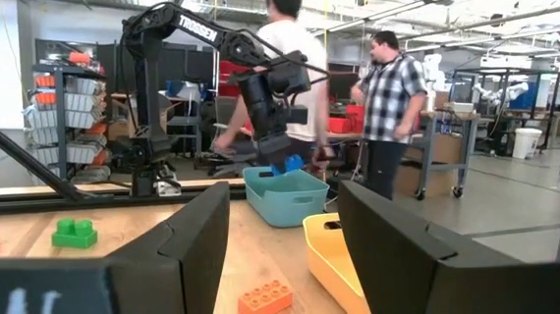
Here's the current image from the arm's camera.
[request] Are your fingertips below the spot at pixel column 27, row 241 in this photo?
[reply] No.
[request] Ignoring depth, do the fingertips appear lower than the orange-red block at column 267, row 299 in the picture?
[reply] No.
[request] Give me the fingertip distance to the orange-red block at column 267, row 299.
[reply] 0.325 m, roughly.
